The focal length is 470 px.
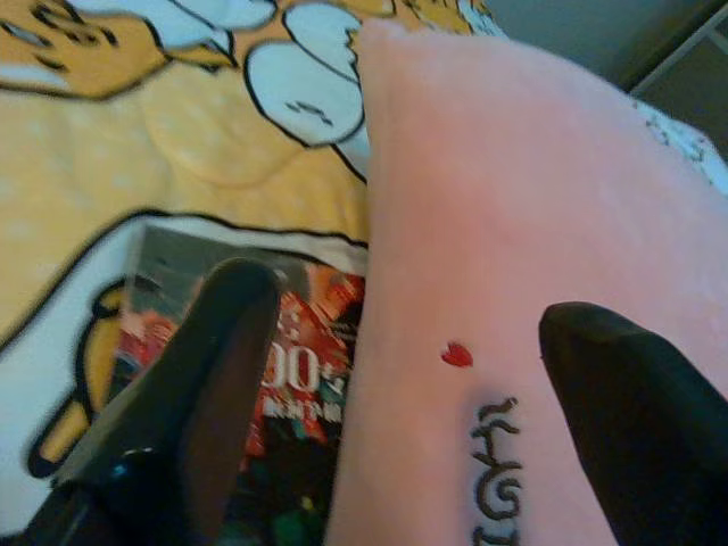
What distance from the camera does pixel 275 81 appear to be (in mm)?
393

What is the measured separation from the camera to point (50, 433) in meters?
0.172

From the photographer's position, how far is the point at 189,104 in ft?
1.054

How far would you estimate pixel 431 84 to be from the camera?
23.5 cm

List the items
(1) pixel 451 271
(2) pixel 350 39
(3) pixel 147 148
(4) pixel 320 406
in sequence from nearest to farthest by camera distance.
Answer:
(1) pixel 451 271 → (4) pixel 320 406 → (3) pixel 147 148 → (2) pixel 350 39

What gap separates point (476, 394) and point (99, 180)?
22.1 cm

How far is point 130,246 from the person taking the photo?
228mm

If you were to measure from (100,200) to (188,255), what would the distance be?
5.3 cm

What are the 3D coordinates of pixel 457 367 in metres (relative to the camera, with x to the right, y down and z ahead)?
(0.029, 0.030, 0.150)

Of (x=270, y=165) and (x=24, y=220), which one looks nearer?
(x=24, y=220)

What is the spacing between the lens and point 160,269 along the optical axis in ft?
0.742

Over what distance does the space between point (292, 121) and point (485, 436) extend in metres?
0.308

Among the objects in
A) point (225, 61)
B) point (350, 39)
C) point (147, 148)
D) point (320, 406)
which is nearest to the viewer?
point (320, 406)

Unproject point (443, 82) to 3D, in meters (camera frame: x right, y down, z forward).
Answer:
(0.038, -0.098, 0.235)

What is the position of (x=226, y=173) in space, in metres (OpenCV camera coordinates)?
(-0.093, -0.066, 0.304)

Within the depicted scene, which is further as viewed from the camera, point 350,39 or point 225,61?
point 350,39

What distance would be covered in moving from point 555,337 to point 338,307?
172mm

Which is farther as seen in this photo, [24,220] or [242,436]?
[24,220]

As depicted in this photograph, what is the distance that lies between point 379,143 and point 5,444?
0.204 meters

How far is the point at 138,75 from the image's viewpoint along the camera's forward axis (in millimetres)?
311

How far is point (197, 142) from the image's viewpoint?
0.305m

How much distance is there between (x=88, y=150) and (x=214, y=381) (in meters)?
0.244

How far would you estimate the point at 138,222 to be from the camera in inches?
9.45
